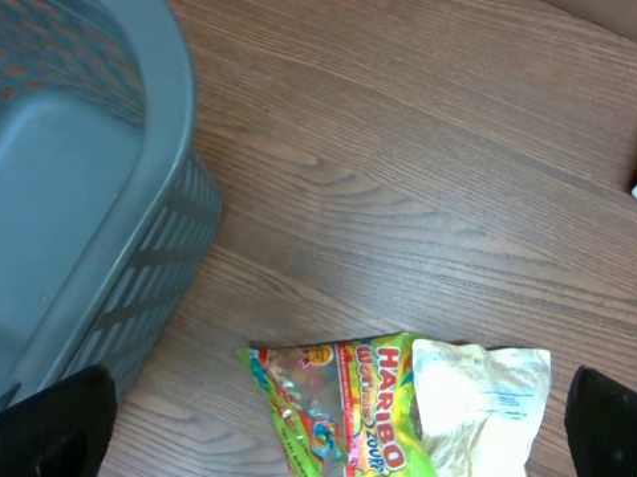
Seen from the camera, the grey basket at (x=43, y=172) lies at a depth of 44.9cm.
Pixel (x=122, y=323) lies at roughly 25.6cm from the camera.
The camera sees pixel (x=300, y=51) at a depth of 45.3cm.
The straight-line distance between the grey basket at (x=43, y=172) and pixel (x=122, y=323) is 28.0cm.
